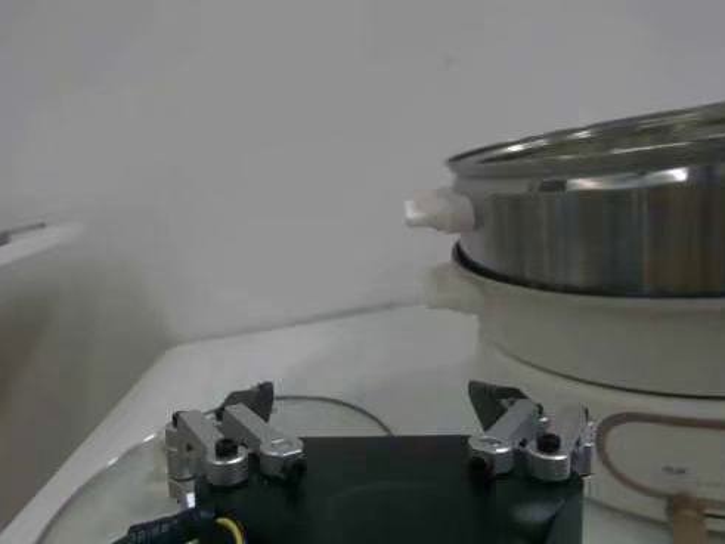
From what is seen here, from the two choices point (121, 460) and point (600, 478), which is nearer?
point (600, 478)

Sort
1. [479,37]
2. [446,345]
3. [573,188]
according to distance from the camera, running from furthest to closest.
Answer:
[479,37]
[446,345]
[573,188]

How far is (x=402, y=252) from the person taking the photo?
706 millimetres

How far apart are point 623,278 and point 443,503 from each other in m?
0.167

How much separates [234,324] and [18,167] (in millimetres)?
375

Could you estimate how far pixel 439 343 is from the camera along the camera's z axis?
58.1 centimetres

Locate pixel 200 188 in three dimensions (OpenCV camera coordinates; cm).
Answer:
(-23.0, -11.8, 67.8)

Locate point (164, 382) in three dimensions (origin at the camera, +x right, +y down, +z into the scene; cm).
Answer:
(-24.9, 13.8, 60.0)

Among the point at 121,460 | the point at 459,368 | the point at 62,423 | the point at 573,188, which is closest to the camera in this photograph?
the point at 573,188

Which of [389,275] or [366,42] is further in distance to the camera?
[389,275]

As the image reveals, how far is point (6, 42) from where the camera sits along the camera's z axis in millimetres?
624

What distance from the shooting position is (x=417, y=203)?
34.9 cm

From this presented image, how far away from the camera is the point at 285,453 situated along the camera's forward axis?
15.3 centimetres

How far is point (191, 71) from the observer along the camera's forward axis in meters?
0.638

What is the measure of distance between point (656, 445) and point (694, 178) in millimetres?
143

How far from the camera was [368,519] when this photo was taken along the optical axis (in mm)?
131

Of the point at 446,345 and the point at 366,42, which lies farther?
the point at 366,42

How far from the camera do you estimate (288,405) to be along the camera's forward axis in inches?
19.35

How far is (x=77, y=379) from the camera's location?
2.464 feet

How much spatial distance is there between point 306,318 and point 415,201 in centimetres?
41.5

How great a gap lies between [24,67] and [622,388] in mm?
776

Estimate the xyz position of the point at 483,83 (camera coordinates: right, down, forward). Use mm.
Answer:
(160, -249, 648)

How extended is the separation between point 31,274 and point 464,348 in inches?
25.00
